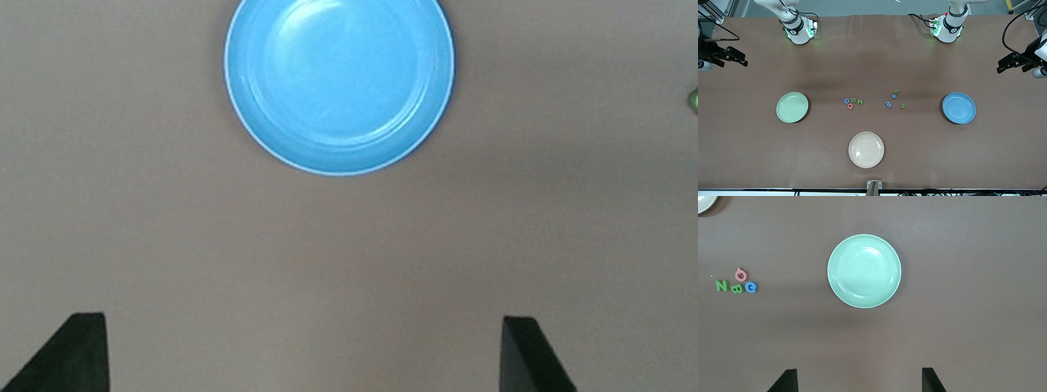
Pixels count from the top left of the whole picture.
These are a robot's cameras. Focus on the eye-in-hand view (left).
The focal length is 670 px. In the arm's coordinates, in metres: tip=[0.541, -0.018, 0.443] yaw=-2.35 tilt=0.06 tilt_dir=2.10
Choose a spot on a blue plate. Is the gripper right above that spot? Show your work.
Blue plate: pixel (338, 61)
Spot straight below the gripper: (342, 99)
Gap right in the image ~ -0.003 m
Gap up in the image ~ 0.035 m
Image right, in the arm's axes = (cos(yaw), sin(yaw)) = (cos(-2.35), sin(-2.35)) = (-0.703, -0.711)
Image up, in the arm's axes = (-sin(yaw), cos(yaw)) = (0.711, -0.703)
Move = gap right * image right + gap up * image up = -0.003 * (-0.703, -0.711) + 0.035 * (0.711, -0.703) = (0.027, -0.022) m
New position = tip + move = (0.541, -0.018) + (0.027, -0.022) = (0.568, -0.040) m
Length of the move = sqrt(0.027**2 + (-0.022)**2) = 0.035 m
Lined up (within 0.02 m)? 0.035 >= 0.02, so no
